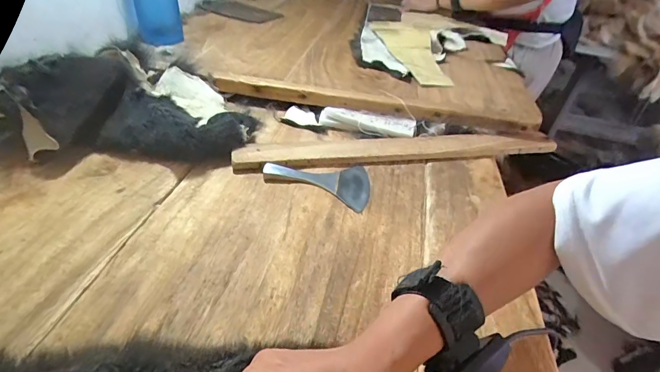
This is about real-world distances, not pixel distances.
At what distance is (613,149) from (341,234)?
2.536m

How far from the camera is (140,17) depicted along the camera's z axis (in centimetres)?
68.7

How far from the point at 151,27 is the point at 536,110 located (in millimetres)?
703

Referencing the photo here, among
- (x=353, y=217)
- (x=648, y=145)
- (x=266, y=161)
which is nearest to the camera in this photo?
(x=353, y=217)

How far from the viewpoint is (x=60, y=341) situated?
0.996 ft

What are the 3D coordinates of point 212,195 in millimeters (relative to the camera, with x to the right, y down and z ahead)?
(-143, 12, 449)

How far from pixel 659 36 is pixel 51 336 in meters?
2.708

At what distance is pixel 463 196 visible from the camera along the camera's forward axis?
488 mm

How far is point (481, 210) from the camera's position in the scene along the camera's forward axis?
47.3 centimetres

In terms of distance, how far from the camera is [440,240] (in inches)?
16.68

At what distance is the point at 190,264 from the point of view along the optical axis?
14.60 inches

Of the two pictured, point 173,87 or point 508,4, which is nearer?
point 173,87

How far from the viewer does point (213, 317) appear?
12.91 inches

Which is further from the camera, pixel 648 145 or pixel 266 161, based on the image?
pixel 648 145

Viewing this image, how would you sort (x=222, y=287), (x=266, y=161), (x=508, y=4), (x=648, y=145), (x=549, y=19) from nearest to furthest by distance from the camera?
(x=222, y=287) < (x=266, y=161) < (x=508, y=4) < (x=549, y=19) < (x=648, y=145)

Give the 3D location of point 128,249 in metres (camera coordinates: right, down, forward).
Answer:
(-0.211, 0.067, 0.383)

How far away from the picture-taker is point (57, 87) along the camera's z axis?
0.453 metres

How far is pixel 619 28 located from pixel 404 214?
2.188 metres

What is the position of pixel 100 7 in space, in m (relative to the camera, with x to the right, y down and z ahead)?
(-0.400, -0.310, 0.637)

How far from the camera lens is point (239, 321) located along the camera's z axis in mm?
325

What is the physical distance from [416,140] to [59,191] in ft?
1.575

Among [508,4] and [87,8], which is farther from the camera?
[508,4]

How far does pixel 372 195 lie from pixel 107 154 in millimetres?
360
